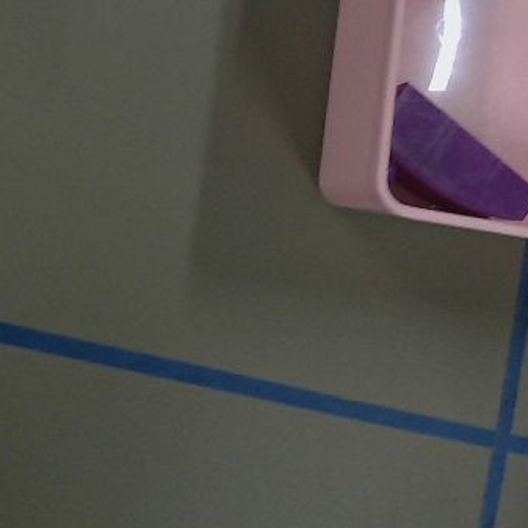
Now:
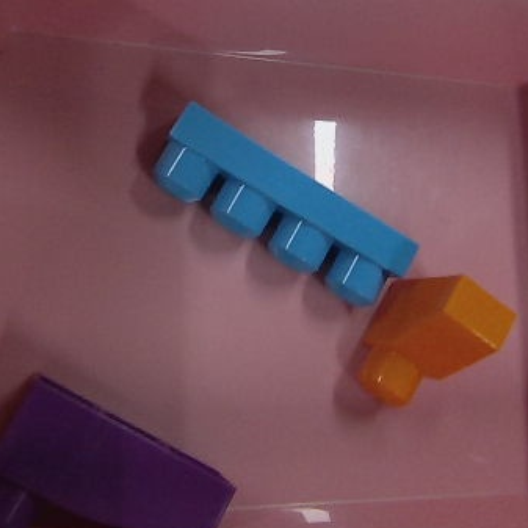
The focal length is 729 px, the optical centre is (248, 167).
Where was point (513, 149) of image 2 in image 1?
out of view
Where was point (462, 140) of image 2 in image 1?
out of view
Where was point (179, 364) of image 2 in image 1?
[484, 110]
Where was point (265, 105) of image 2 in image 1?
out of view
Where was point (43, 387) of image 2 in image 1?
[414, 90]
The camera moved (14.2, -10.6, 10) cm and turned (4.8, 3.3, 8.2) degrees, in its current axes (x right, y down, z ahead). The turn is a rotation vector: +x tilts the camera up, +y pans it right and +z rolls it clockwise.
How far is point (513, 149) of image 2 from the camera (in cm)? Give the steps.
Match in image 1: out of view, so can't triangulate
Estimated depth ≈ 41.2 cm
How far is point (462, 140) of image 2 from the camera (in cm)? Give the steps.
Match in image 1: out of view, so can't triangulate
Estimated depth ≈ 40.4 cm
